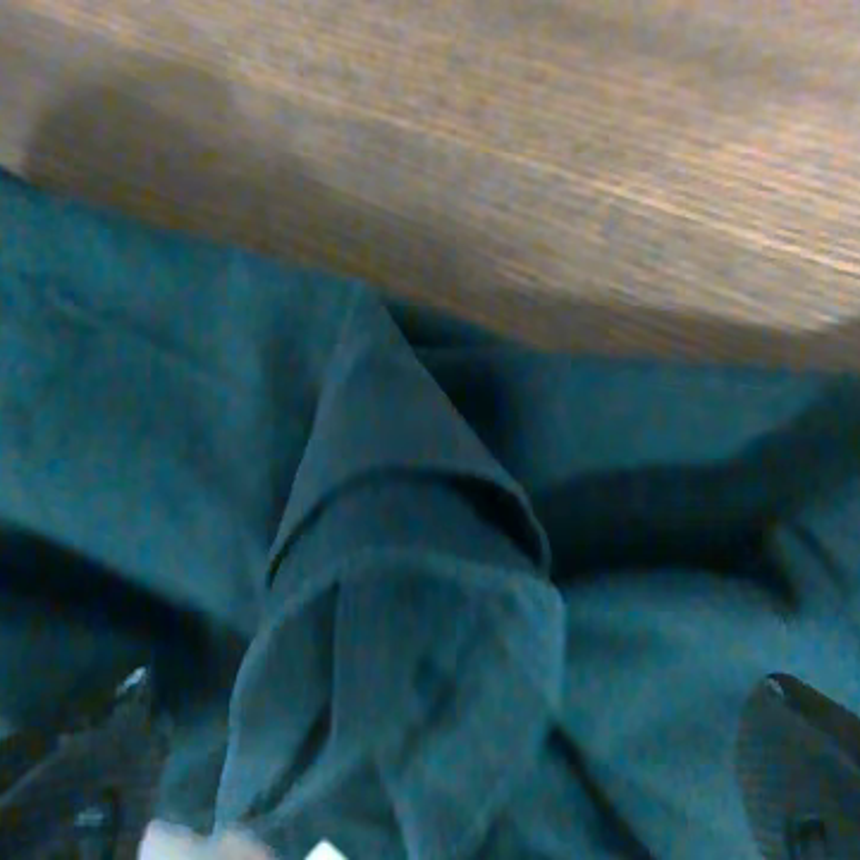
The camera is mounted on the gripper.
Q: if the hand moves 4.9 cm straight ahead, does it still fall short of the cloth at <459, 553>
(yes/no)
A: no
